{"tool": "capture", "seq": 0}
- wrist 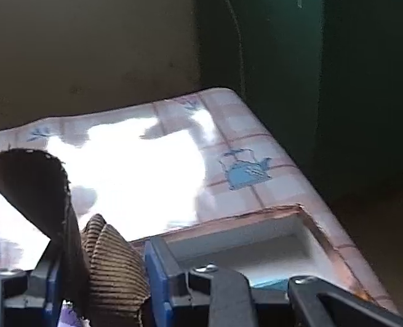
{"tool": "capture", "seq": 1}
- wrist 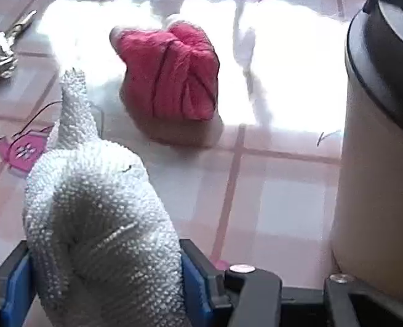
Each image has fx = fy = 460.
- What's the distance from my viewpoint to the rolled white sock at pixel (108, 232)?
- 4.2 inches.
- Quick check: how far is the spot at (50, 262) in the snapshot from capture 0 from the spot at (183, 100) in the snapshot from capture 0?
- 19.8 inches.
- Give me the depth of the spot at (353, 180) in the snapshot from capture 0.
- 34.4 inches.
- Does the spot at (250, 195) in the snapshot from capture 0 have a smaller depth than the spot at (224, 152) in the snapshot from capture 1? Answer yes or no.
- No.
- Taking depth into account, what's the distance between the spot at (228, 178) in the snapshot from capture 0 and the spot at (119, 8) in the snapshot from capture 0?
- 29.6 inches.
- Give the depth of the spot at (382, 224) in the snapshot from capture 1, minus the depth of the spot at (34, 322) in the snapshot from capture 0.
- 2.2 inches.
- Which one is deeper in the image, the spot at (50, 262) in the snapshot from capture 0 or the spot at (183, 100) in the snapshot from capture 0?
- The spot at (183, 100) in the snapshot from capture 0.
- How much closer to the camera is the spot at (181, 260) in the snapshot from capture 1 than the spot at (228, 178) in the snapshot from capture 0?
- 13.8 inches.
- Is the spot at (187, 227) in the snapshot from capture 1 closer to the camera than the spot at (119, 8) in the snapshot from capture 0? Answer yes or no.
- Yes.
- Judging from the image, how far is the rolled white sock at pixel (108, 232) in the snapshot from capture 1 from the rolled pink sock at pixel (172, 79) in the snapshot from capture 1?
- 5.3 inches.
